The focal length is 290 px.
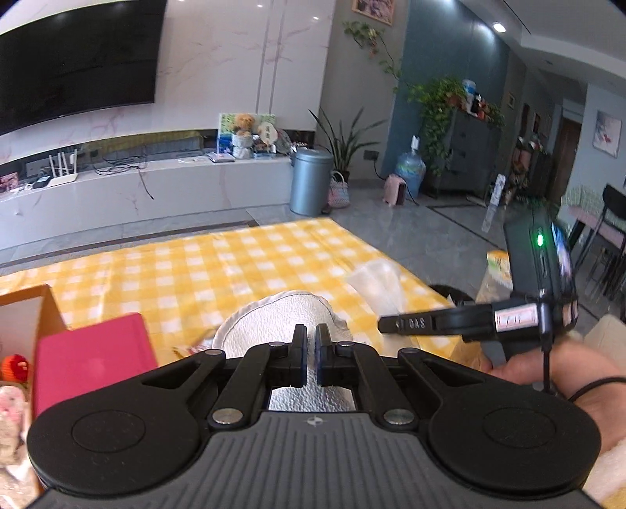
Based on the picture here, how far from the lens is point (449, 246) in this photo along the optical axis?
180.3 centimetres

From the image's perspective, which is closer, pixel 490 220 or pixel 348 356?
pixel 348 356

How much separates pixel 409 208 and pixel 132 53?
7.481ft

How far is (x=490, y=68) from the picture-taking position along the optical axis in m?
2.510

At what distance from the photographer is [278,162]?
1763 millimetres

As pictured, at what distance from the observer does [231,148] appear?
1.756 metres

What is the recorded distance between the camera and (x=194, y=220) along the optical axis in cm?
156.8

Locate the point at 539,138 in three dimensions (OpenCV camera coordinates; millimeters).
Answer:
(4161, -2316, 3844)

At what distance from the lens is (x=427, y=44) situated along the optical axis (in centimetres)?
200.6

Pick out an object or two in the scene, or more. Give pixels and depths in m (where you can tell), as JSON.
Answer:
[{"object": "yellow checked tablecloth", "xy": [219, 266], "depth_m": 0.508}, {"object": "open cardboard box", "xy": [27, 309]}, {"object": "pink box", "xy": [90, 356], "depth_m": 0.166}, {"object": "white quilted cloth", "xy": [274, 317]}, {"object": "mesh sheet", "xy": [374, 280]}]

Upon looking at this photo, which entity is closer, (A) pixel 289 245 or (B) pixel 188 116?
(A) pixel 289 245

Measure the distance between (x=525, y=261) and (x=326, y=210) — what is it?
1.763 m

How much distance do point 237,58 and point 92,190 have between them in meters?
1.173

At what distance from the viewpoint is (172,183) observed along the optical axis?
147.8 centimetres

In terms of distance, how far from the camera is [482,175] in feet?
9.883

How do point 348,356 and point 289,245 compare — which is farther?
point 289,245

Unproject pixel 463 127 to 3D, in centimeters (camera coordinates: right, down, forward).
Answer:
(149.0, -135.3, 241.9)

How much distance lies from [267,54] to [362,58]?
2.626 feet
